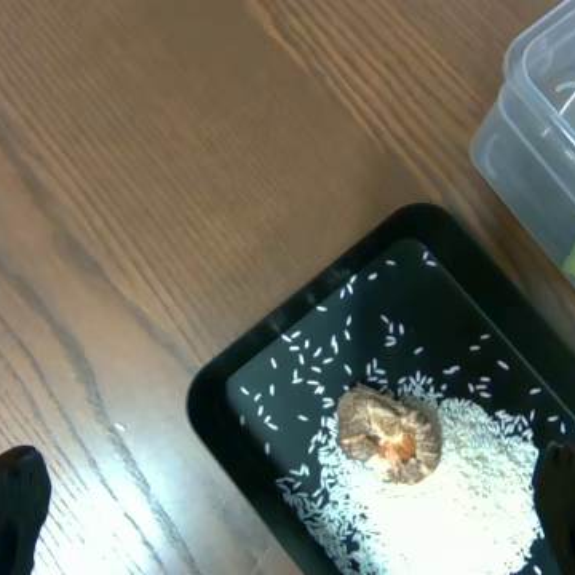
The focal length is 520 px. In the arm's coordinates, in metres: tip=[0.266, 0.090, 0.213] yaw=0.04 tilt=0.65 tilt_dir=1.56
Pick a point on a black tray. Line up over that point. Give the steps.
Black tray: pixel (414, 277)
Going straight down, the gripper lands at: (275, 412)
Offset right in the image ≈ 0.086 m
Offset up in the image ≈ 0.085 m
Image right, in the arm's axes = (cos(yaw), sin(yaw)) = (cos(0.04), sin(0.04)) = (0.999, 0.040)
Image up, in the arm's axes = (-sin(yaw), cos(yaw)) = (-0.040, 0.999)
Move = offset right * image right + offset up * image up = 0.086 * (0.999, 0.040) + 0.085 * (-0.040, 0.999) = (0.083, 0.088) m
Target = tip + move = (0.266, 0.090) + (0.083, 0.088) = (0.349, 0.178) m
Distance to move = sqrt(0.083^2 + 0.088^2) = 0.121 m
Lined up before moving (within 0.02 m)? 0.121 >= 0.02, so no
